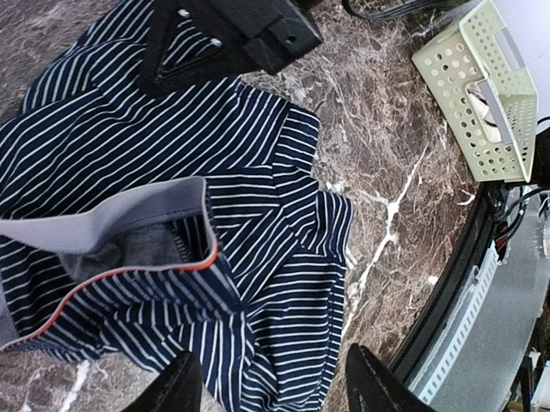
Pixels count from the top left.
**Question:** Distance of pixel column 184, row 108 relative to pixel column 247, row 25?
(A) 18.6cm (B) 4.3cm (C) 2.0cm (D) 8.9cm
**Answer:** (D)

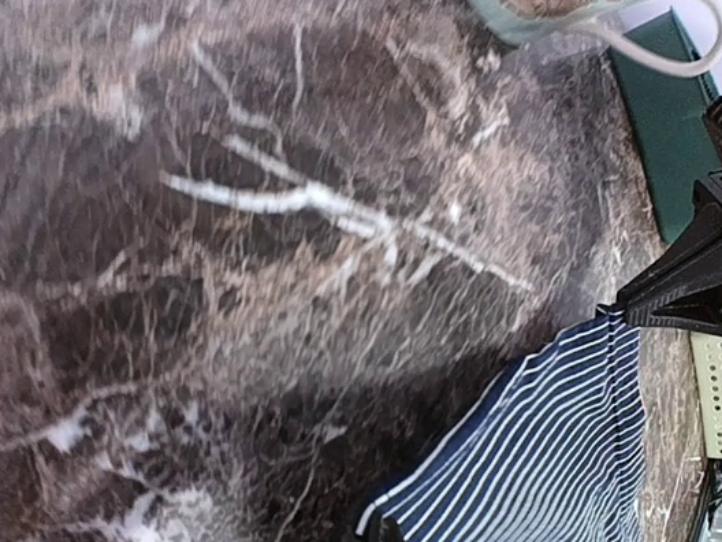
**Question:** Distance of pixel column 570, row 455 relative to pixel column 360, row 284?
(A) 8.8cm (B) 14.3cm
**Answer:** (B)

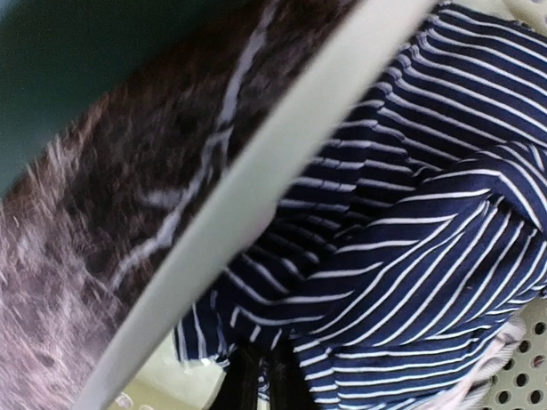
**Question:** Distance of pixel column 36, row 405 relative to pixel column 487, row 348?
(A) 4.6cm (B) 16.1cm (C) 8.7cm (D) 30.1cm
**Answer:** (D)

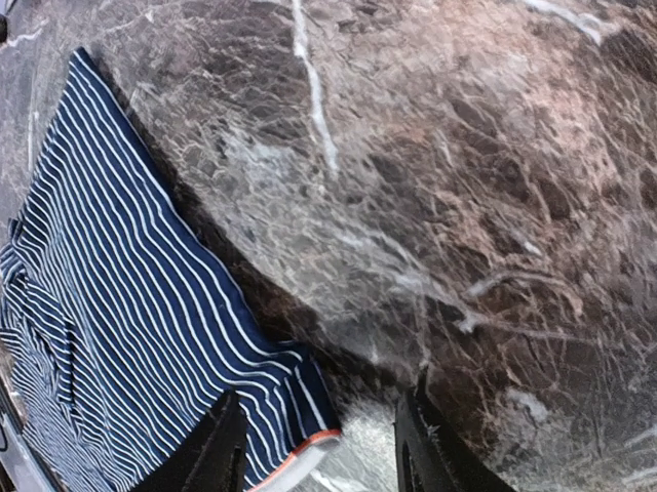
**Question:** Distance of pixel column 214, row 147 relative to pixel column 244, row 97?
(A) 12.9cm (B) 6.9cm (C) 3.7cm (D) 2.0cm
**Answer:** (D)

